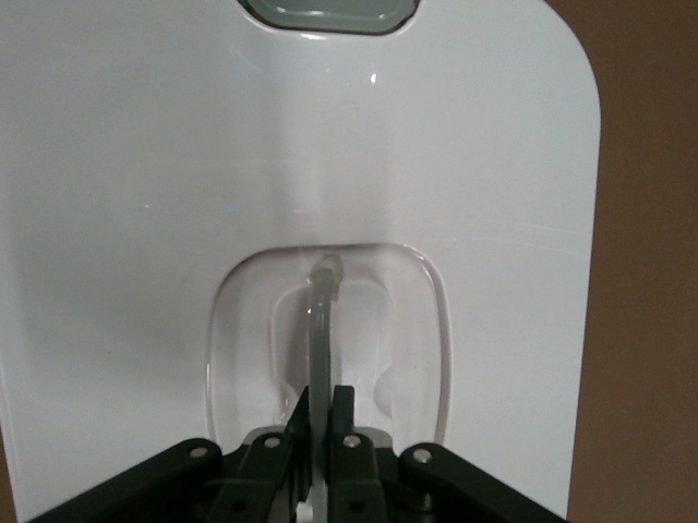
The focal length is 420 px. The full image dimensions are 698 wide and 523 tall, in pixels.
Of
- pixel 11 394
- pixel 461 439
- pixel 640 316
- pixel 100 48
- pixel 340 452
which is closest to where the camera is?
pixel 340 452

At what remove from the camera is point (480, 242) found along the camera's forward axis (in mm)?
216

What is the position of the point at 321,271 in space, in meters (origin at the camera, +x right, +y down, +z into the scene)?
(-0.015, 0.003, 0.198)

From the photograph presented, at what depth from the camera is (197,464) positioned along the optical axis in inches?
4.22

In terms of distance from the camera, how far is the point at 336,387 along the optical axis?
16.1cm

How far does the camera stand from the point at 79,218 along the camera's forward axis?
0.18m

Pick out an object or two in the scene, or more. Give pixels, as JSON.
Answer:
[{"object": "clear handle", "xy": [321, 327]}]

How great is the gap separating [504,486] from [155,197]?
6.64 inches

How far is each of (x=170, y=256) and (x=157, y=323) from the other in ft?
0.10

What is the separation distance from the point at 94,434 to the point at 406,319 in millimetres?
159

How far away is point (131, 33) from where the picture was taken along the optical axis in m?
0.17

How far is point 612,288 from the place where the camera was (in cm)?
40.7

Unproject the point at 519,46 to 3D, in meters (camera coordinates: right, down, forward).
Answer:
(0.077, -0.102, 0.194)

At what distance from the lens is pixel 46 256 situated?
0.591ft

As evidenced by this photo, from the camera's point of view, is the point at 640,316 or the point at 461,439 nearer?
the point at 461,439

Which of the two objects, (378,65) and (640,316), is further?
(640,316)

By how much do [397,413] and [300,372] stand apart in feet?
0.20

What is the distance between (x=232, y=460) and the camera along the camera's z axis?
11.3 cm
